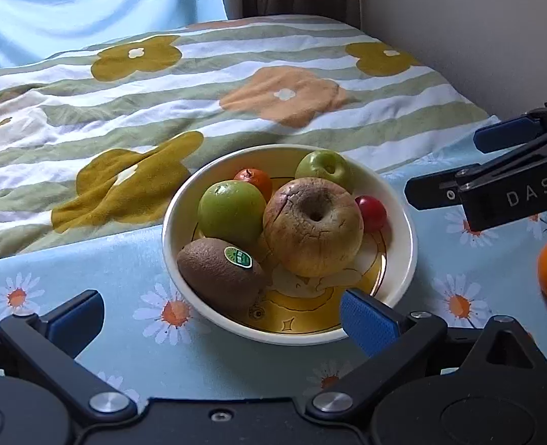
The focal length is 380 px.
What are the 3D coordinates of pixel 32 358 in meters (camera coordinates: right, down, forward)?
(-0.053, 0.032, 0.069)

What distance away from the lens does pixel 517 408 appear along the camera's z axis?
56 mm

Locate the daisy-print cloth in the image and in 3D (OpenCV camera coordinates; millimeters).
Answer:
[106, 262], at (-140, 35, 296)

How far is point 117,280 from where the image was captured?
28.5cm

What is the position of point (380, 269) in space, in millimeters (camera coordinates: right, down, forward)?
(86, 37, 293)

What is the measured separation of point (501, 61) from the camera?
82.1 cm

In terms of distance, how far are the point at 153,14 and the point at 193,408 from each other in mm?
1541

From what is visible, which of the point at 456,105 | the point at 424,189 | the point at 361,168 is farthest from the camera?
the point at 456,105

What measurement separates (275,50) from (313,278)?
2.840 ft

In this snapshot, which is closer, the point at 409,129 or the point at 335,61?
the point at 409,129

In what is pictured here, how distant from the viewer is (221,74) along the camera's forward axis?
2.899 feet

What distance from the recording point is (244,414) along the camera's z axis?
2.43 inches

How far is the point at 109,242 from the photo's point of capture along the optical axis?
31.2 centimetres

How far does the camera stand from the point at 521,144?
217mm

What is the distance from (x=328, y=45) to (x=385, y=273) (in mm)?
934

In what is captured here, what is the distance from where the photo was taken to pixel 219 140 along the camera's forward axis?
2.174ft

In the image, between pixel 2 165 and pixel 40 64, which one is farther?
pixel 40 64

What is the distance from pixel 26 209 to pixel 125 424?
2.207 ft
